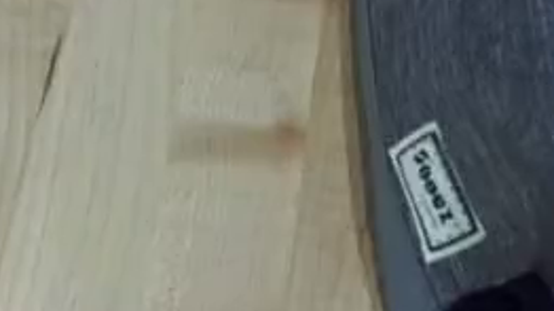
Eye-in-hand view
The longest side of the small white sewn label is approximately 3.8 cm.
